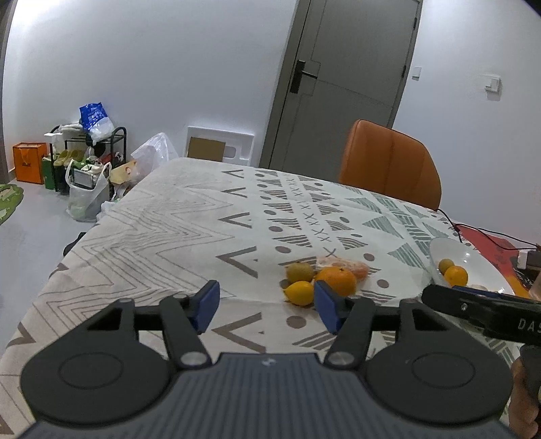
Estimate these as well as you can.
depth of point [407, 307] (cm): 8.4
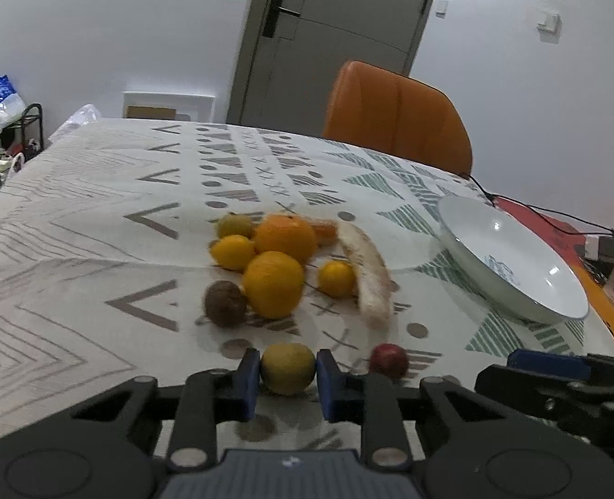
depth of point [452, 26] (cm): 127.2
